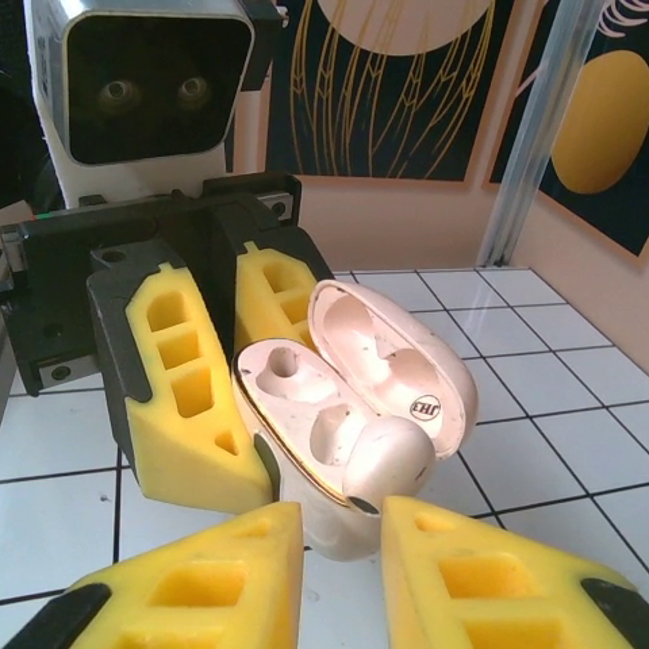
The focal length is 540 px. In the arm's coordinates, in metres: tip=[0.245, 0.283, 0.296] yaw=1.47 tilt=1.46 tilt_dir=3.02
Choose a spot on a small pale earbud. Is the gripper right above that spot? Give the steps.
Small pale earbud: at (392, 456)
Spot straight below the gripper: below the picture
Offset right in the picture ≈ 0.009 m
Offset up in the picture ≈ 0.010 m
Picture right, in the arm's axes = (cos(yaw), sin(yaw)) = (cos(1.47), sin(1.47)) = (0.101, 0.995)
Picture up, in the arm's axes = (-sin(yaw), cos(yaw)) = (-0.995, 0.101)
Move = offset right * picture right + offset up * picture up = 0.009 * (0.101, 0.995) + 0.010 * (-0.995, 0.101) = (-0.009, 0.010) m
New position = tip + move = (0.245, 0.283) + (-0.009, 0.010) = (0.236, 0.293) m
Distance to move = sqrt((-0.009)^2 + 0.010^2) = 0.013 m
Lined up (within 0.02 m)? 0.013 < 0.02, so yes
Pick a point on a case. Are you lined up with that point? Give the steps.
Case: at (350, 422)
Spot straight below the gripper: below the picture
Offset right in the picture ≈ 0.003 m
Offset up in the picture ≈ 0.026 m
Picture right, in the arm's axes = (cos(yaw), sin(yaw)) = (cos(1.47), sin(1.47)) = (0.101, 0.995)
Picture up, in the arm's axes = (-sin(yaw), cos(yaw)) = (-0.995, 0.101)
Move = offset right * picture right + offset up * picture up = 0.003 * (0.101, 0.995) + 0.026 * (-0.995, 0.101) = (-0.026, 0.006) m
New position = tip + move = (0.245, 0.283) + (-0.026, 0.006) = (0.219, 0.289) m
Distance to move = sqrt((-0.026)^2 + 0.006^2) = 0.027 m
Lined up (within 0.02 m)? 0.027 >= 0.02, so no
